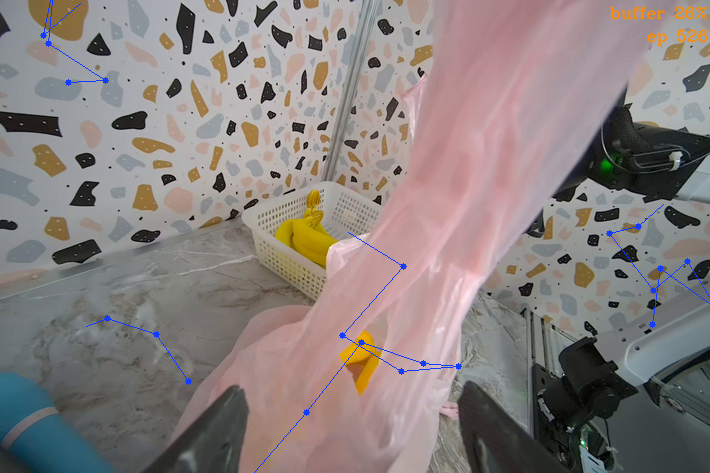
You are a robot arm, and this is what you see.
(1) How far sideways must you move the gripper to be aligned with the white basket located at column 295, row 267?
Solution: 10.5 cm to the left.
